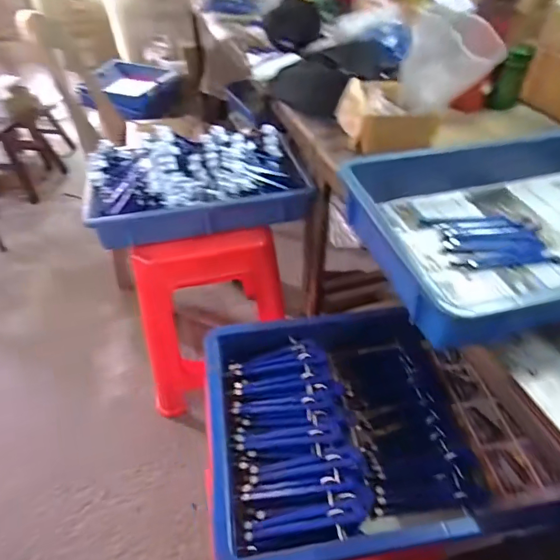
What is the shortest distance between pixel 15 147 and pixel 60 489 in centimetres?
152.2

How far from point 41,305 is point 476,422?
1.24 metres

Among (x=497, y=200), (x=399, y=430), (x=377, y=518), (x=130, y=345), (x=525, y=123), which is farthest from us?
(x=130, y=345)

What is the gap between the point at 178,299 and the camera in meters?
1.35

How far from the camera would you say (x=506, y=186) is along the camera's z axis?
649 mm

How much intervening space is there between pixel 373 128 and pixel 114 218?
0.50 m

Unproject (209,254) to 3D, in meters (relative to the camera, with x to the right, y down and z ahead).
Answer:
(-0.145, -0.051, 0.848)

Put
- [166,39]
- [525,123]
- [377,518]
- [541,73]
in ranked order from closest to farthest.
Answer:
[377,518] < [525,123] < [541,73] < [166,39]

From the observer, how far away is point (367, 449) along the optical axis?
0.51m

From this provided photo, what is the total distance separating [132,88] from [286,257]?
61.98 inches

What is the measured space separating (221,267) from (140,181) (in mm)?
227

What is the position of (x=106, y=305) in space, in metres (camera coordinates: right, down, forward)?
(-0.538, 0.080, 1.286)

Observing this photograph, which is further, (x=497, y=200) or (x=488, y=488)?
(x=497, y=200)

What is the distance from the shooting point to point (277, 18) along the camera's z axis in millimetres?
1183

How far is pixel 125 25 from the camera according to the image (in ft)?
7.68

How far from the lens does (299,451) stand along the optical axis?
0.46m

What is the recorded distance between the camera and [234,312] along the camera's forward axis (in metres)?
1.40

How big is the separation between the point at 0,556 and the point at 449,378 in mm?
992

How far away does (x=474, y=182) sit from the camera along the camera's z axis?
0.69m

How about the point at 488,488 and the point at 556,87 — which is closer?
the point at 488,488

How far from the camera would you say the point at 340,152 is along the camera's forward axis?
0.79m

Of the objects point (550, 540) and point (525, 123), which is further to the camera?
point (525, 123)

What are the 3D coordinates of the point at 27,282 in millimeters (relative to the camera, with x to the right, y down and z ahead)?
(-798, 10, 1312)
